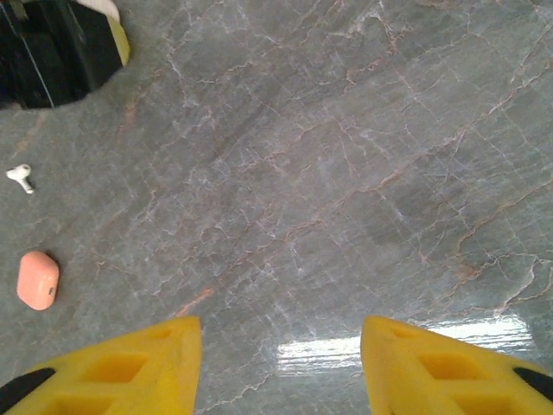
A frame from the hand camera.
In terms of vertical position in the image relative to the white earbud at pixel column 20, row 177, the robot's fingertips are further down.
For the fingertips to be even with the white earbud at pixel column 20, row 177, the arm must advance 10.5in.
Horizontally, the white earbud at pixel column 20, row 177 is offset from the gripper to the left.
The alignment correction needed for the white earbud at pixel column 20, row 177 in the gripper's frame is 11.0in left and 2.3in down.
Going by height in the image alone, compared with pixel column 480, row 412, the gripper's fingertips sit higher.
